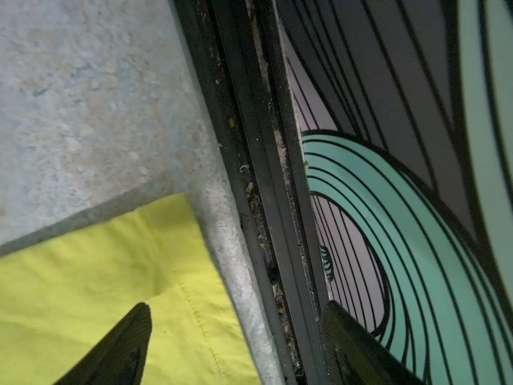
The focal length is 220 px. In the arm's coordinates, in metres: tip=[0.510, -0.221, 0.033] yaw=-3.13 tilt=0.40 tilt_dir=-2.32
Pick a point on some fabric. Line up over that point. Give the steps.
Fabric: at (13, 317)
Spot straight below the gripper: (220, 284)
Offset right in the image ≈ -0.091 m
Offset up in the image ≈ -0.001 m
Image right, in the arm's axes = (cos(yaw), sin(yaw)) = (cos(-3.13), sin(-3.13)) = (-1.000, -0.012)
Image up, in the arm's axes = (-sin(yaw), cos(yaw)) = (0.012, -1.000)
Move = offset right × image right + offset up × image up = -0.091 × (-1.000, -0.012) + (-0.001) × (0.012, -1.000) = (0.091, 0.002) m
New position = tip + move = (0.510, -0.221) + (0.091, 0.002) = (0.601, -0.219) m
Length of the move = √(0.091² + 0.002²) = 0.091 m
Lined up to begin with (within 0.02 m)? 0.091 ≥ 0.02, so no
